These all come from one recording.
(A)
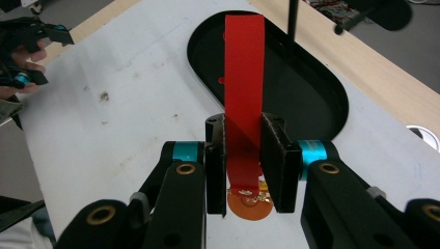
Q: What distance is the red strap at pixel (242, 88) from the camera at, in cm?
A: I'd estimate 10.2 cm.
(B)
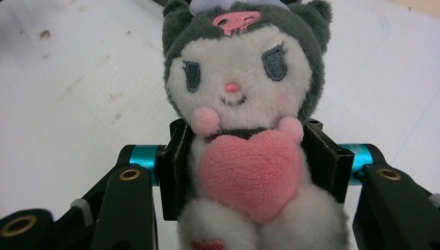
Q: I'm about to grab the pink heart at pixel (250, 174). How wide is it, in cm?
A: Probably around 3.0 cm.
